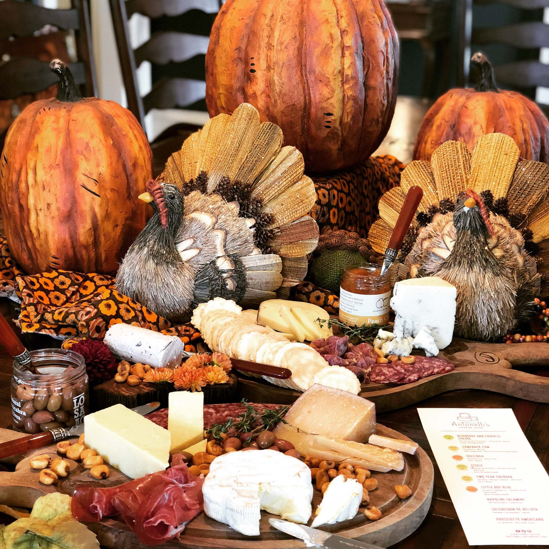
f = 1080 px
(1) Looking at this photo, what's the depth of the decorative straw turkey at x=223, y=220? (in m) A rough figure will do. Leave out the unit.
Solution: 1.3
(2) Distance from the point at x=224, y=168 to the point at x=247, y=234? (in m) A rough figure will do. Leave out the unit.
Solution: 0.1
(3) Tell me the distance from the viewpoint to the point at x=224, y=168. (in m) A rough figure will do. Leave out the unit.
Solution: 1.4
(4) Report the depth value at the knife with red handle at x=402, y=226. (in m) A rough figure will do. Leave out the unit.
Solution: 1.3
(5) Less than 2 metres between the lens and the point at x=531, y=213?
Solution: yes
(6) 2 metres — is the point at x=247, y=234 closer than that to the camera?
Solution: yes
(7) At what distance from the camera does the point at x=11, y=210 appear? (in m) A rough figure will do. Leave out the unit.
Solution: 1.4
